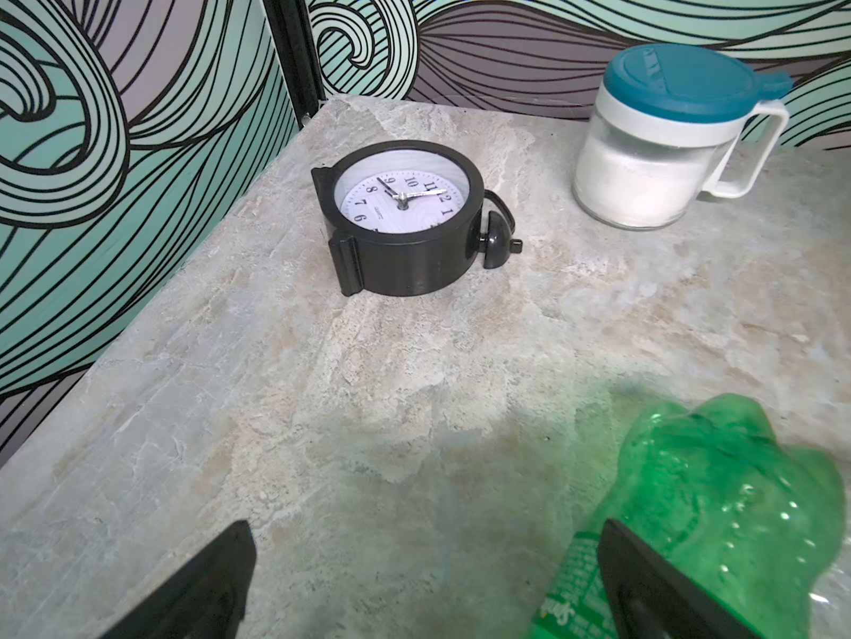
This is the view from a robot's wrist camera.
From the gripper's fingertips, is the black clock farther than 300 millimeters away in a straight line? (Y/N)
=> N
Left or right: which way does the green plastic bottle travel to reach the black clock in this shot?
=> left
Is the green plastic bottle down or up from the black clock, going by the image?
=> down
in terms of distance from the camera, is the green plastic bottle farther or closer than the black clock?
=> closer
